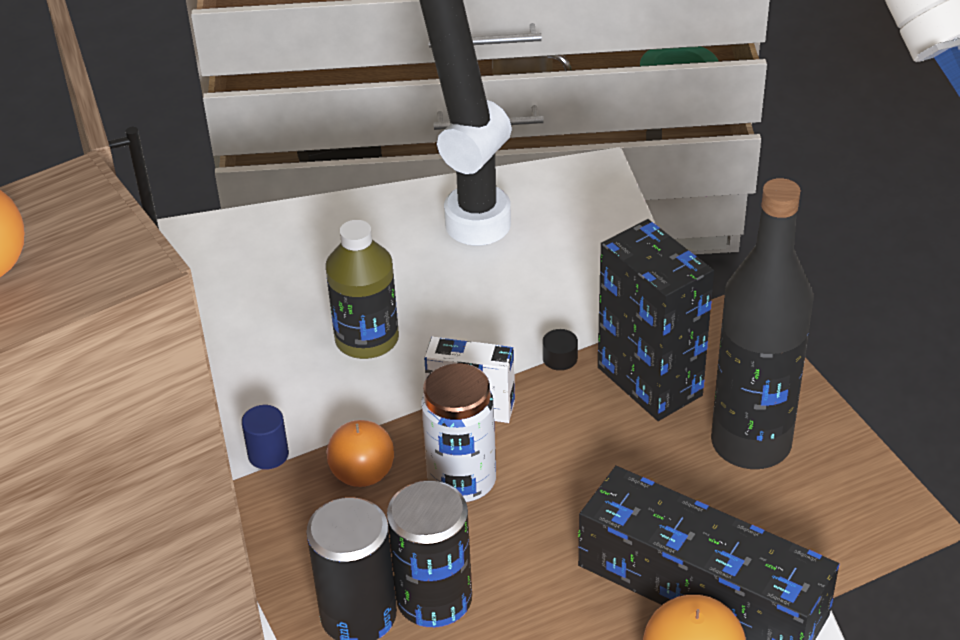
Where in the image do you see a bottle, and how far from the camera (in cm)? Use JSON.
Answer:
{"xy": [362, 294], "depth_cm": 160.3}

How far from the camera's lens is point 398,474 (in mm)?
1548

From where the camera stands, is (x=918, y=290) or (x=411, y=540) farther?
(x=918, y=290)

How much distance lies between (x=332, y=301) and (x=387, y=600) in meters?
0.355

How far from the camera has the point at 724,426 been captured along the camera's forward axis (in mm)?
1522

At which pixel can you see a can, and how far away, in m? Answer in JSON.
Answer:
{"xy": [352, 569], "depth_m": 1.335}

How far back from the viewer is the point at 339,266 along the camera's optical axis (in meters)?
1.598

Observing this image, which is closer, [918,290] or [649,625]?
[649,625]

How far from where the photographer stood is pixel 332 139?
2381 millimetres

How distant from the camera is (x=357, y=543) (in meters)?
1.334

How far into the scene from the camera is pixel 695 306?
1512 millimetres

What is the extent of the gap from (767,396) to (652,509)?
0.154 metres

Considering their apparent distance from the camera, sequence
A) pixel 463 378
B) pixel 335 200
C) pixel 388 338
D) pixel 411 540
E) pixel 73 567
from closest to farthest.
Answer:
pixel 73 567 < pixel 411 540 < pixel 463 378 < pixel 388 338 < pixel 335 200

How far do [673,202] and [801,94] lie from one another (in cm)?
67.4

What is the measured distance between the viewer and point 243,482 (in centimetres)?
154.6

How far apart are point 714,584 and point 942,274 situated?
4.913ft

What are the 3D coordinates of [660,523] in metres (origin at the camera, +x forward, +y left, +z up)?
(1.403, -0.152, -0.172)

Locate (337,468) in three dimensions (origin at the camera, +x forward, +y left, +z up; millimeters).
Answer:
(1510, 129, -135)

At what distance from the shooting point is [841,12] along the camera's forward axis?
3293mm
